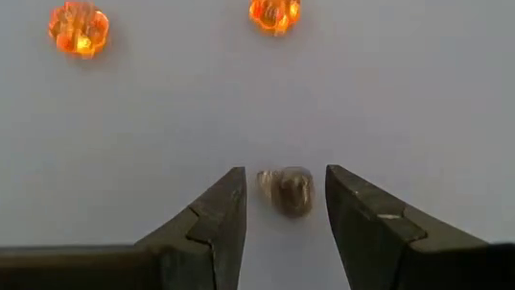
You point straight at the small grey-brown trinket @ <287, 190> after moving 0.00 meters to the right and 0.01 meters down.
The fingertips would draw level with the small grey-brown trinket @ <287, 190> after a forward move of 0.01 meters.
